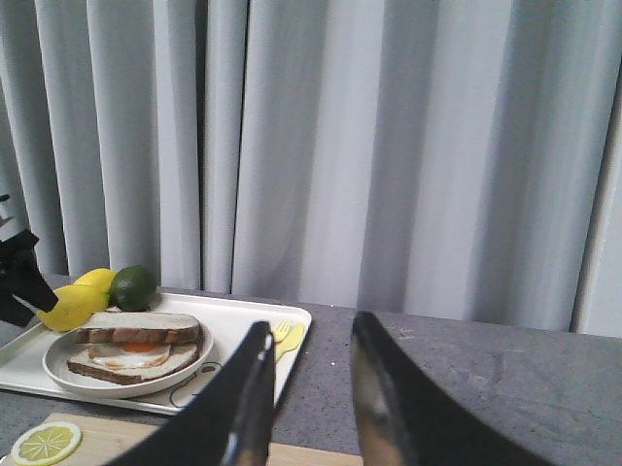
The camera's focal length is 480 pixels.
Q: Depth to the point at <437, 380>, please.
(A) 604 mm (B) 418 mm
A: A
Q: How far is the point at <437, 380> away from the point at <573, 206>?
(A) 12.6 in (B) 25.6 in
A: A
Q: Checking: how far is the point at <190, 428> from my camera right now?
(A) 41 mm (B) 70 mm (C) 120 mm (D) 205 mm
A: B
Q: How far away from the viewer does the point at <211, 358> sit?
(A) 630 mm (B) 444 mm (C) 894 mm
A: A
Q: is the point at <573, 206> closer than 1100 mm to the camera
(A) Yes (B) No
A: A
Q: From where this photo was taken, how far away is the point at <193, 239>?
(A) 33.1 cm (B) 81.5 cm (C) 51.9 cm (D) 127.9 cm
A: B
